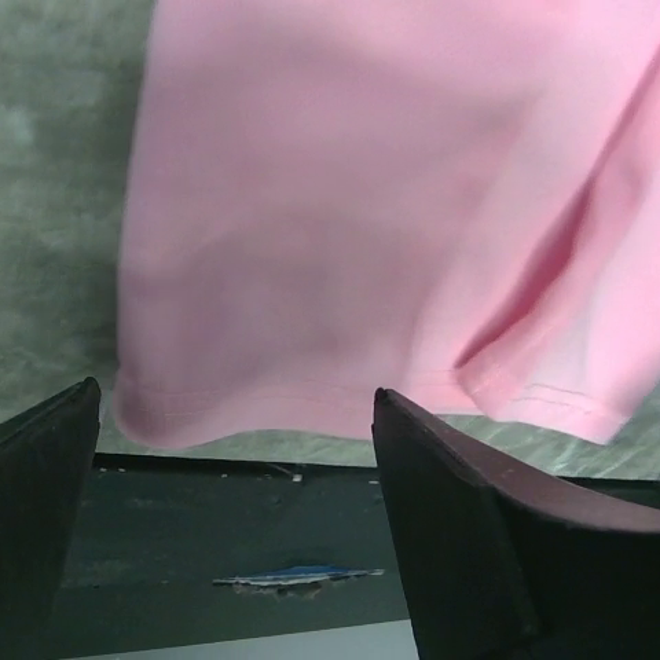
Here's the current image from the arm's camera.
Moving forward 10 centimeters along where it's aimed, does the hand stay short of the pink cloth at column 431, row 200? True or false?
false
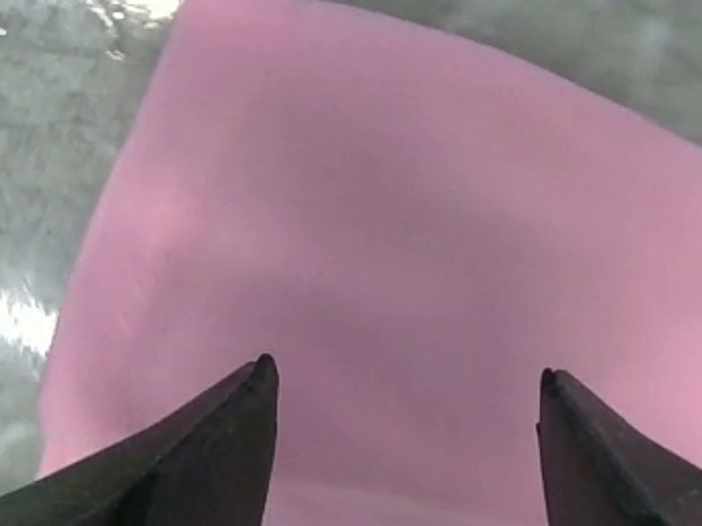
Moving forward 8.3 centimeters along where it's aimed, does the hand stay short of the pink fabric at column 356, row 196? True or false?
false
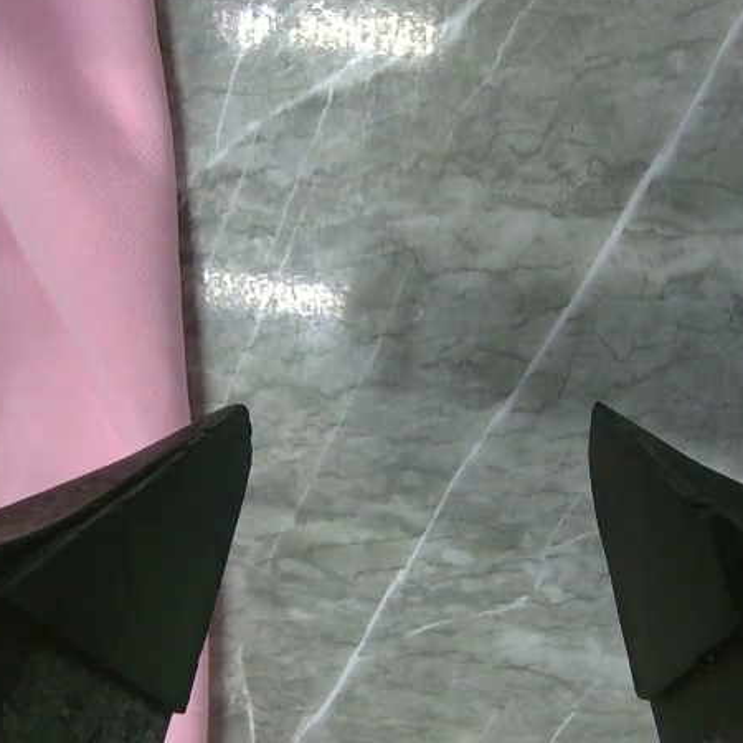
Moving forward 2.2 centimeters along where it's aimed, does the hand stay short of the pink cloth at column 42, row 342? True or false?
true
